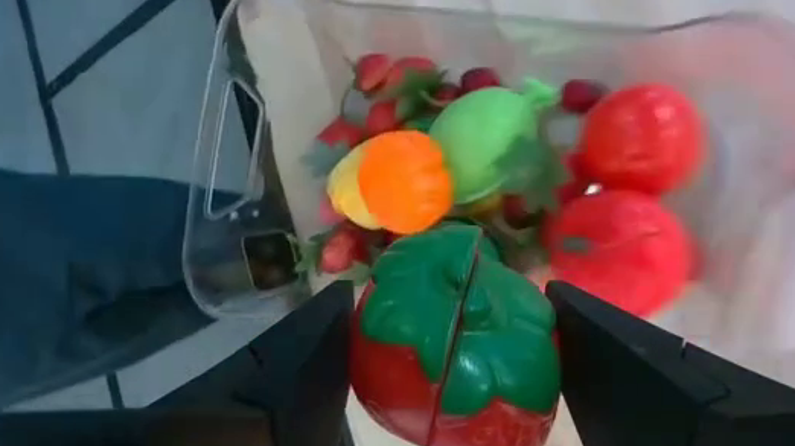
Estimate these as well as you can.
Q1. Would a line sliding down from the top of the photo reach the strawberry located at (375, 61) before the tomato located at (641, 142)?
A1. Yes

Q2. If the camera pans left, will the red fruit located at (581, 92) drift toward the middle of the frame?
A2. No

Q3. If the image is covered over from the bottom upward, is the strawberry located at (375, 61) hidden before the tomato located at (641, 142)?
A3. No

Q4. For a vector drawn from the red fruit located at (581, 92) to the strawberry located at (375, 61) in image coordinates, does its horizontal component point right or left?
A4. Left

Q5. An arrow drawn on the photo from the strawberry located at (375, 61) to the tomato located at (641, 142) points which way horizontally, right or left?
A5. Right

